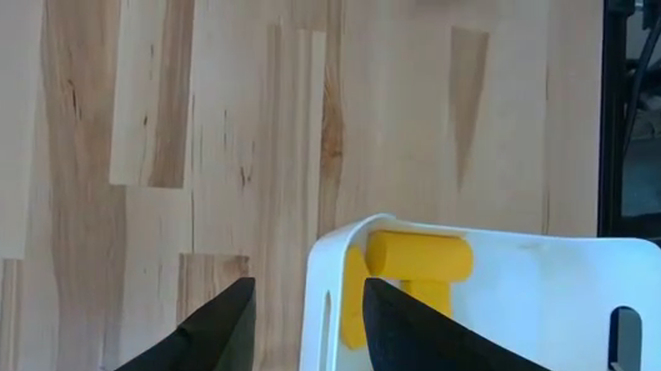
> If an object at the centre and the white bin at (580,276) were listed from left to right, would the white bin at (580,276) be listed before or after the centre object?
after
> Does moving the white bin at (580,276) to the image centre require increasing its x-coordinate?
no
